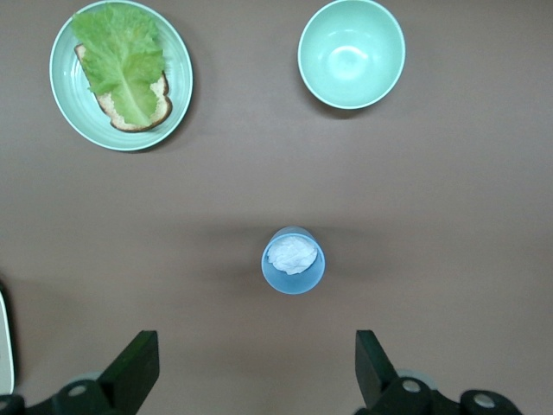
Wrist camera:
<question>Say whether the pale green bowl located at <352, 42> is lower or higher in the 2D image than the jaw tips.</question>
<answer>Higher.</answer>
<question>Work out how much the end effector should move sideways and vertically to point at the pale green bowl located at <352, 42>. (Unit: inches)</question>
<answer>4.3 in to the right, 10.5 in up.</answer>
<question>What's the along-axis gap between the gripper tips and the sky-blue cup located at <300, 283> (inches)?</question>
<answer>11.5 in.</answer>
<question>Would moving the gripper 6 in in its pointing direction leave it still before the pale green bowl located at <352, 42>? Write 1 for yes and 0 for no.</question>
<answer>1</answer>
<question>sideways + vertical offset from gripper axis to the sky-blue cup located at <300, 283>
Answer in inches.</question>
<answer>1.5 in to the right, 2.4 in down.</answer>
